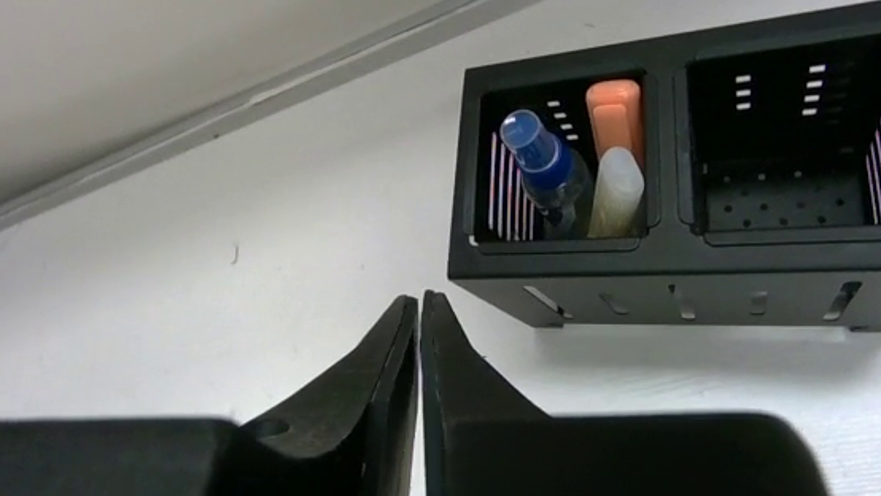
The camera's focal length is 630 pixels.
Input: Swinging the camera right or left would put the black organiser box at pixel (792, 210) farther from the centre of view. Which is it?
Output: left
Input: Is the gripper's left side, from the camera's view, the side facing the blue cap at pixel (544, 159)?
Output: no
